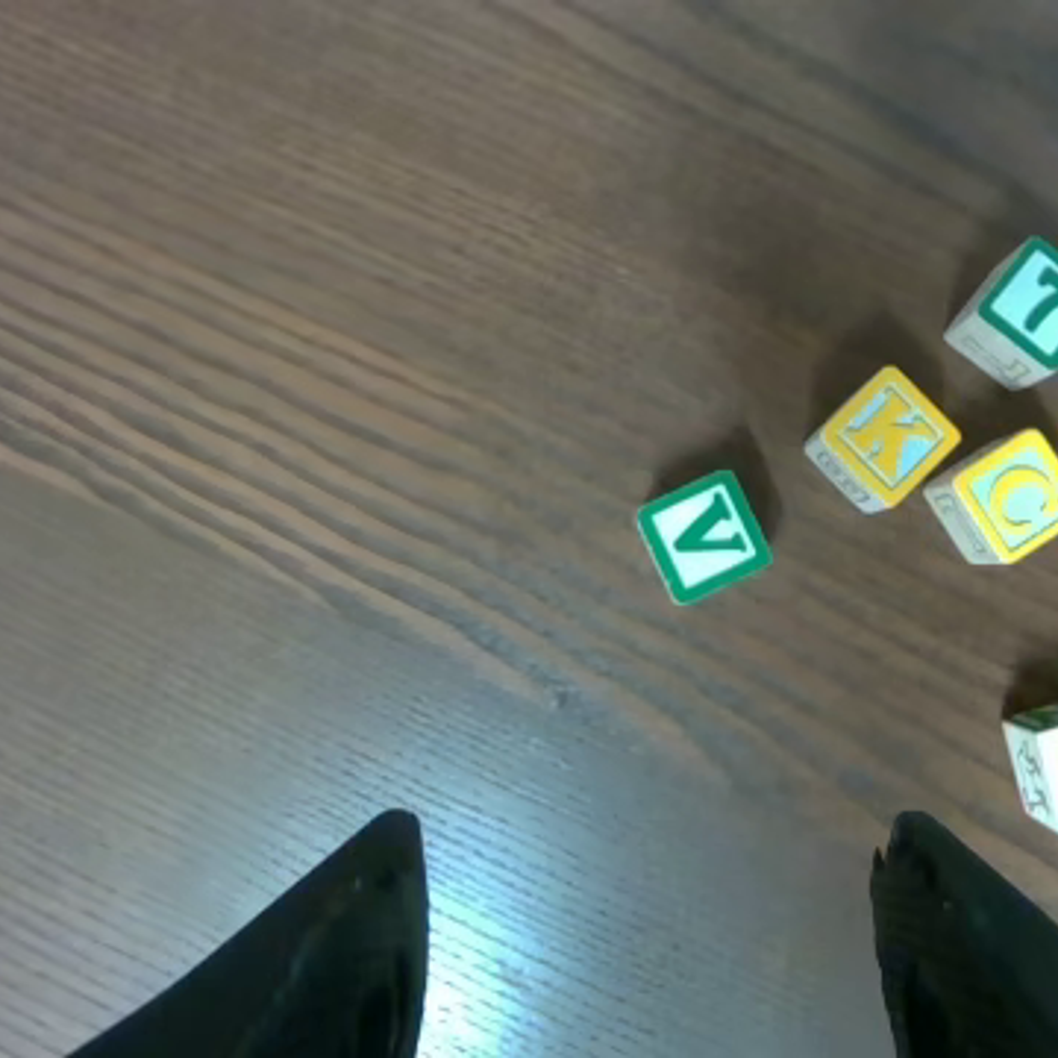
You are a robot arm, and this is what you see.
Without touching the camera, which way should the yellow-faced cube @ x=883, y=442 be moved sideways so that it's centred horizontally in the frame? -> Left
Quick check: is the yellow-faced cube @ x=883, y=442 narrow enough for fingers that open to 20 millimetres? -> No
